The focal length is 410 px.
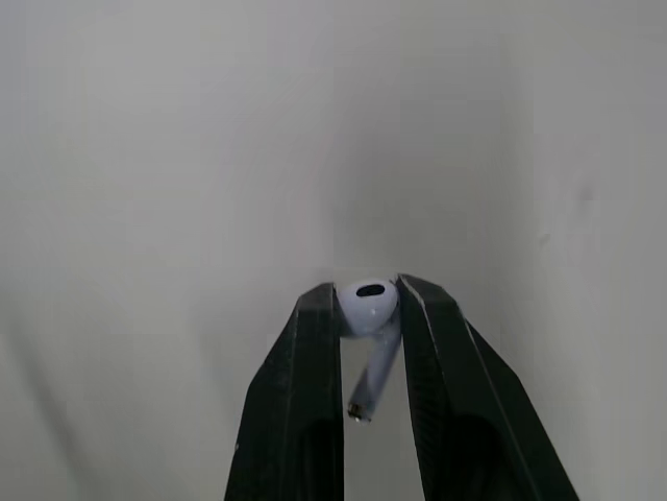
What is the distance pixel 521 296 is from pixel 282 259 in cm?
6.5

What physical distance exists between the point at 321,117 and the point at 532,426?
7.7 centimetres

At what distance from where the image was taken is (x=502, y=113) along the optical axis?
99mm

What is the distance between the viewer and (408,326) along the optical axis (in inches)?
3.34

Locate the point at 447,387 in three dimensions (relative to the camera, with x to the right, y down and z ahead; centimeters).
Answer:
(1.7, 2.1, 6.3)

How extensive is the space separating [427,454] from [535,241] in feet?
0.21

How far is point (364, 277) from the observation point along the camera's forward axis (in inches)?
4.06

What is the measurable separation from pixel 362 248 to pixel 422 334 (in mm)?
33

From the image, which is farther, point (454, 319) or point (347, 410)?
point (347, 410)

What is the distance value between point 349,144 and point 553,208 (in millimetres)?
56

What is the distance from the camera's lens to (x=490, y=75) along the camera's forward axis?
97 millimetres

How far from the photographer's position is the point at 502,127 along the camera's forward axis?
0.328 ft

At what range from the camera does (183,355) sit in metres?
0.11

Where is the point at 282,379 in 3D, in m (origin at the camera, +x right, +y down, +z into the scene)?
(-0.009, 0.021, 0.066)

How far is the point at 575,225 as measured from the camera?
107 mm

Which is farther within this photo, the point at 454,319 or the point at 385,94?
the point at 385,94

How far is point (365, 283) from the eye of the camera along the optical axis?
10.3cm

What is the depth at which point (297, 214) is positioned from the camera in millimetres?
102

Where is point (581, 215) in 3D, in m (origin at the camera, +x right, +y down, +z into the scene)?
(0.065, -0.009, 0.106)

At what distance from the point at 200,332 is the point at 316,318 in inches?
1.80

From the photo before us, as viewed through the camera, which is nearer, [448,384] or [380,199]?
[448,384]
